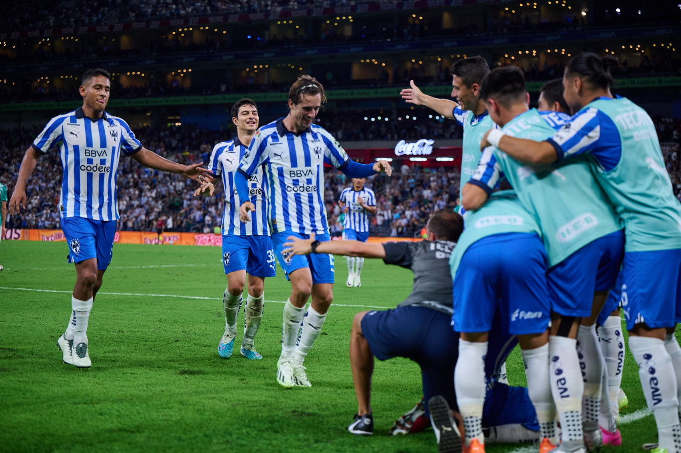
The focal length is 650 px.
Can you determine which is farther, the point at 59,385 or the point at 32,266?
the point at 32,266

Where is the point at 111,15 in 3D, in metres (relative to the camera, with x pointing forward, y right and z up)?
(60.12, -21.22, 19.54)

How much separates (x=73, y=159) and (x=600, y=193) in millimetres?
5041

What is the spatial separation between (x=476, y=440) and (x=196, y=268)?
53.1 ft

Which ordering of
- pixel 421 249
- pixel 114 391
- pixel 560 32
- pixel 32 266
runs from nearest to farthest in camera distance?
pixel 421 249 < pixel 114 391 < pixel 32 266 < pixel 560 32

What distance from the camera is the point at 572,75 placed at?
387 cm

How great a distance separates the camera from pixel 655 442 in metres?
4.13

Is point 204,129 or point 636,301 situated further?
point 204,129

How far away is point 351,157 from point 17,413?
37.6 meters

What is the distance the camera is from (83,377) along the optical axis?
18.8 feet

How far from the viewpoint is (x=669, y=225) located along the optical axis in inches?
145

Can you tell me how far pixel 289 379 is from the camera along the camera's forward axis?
18.3 feet

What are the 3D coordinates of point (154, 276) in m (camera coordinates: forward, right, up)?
(16.33, -4.68, -1.25)

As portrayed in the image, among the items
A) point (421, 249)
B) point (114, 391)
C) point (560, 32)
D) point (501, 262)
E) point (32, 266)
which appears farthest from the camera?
point (560, 32)

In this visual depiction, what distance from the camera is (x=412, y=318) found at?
3.94 meters

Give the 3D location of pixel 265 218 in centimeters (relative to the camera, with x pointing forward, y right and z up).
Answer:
(711, -83, 9)

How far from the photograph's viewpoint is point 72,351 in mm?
6355

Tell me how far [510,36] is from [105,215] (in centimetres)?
4053

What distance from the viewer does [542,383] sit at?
3562mm

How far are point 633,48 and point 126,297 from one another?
41445 mm

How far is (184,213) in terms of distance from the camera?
39062mm

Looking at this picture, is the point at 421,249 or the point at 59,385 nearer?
the point at 421,249

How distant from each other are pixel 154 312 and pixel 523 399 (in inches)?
285
